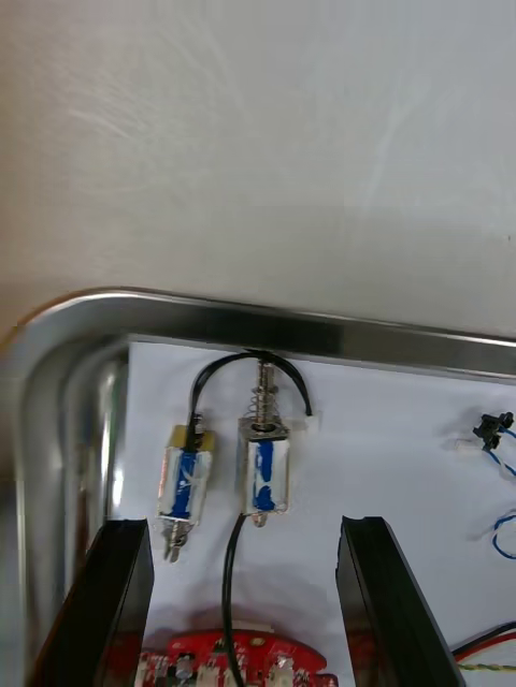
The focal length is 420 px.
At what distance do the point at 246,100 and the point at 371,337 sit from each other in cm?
7.8

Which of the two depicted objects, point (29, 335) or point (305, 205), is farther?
point (305, 205)

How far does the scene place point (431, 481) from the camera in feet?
0.541

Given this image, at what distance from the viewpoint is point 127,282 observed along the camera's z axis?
0.134 m

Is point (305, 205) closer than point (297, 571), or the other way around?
point (305, 205)

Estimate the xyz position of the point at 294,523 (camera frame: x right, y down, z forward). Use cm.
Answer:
(1.8, 7.4, 16.4)

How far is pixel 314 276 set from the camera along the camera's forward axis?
0.139 metres

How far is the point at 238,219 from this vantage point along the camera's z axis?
5.20 inches

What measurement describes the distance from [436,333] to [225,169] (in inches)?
3.07

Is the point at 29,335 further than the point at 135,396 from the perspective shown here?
No

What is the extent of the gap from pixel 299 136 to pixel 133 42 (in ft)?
0.174

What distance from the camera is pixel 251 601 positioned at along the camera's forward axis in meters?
0.173

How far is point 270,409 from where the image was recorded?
0.148 m

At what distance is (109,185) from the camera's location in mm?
126

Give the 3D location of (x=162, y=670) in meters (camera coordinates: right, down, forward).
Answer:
(-0.034, 0.134, 0.166)

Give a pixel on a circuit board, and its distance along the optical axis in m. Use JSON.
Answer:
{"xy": [242, 662], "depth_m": 0.165}

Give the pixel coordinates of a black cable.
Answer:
[230, 580]

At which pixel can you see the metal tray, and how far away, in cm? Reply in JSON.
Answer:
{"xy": [268, 319], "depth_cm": 10.9}

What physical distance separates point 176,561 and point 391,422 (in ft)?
0.326

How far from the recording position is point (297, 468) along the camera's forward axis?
0.516 feet
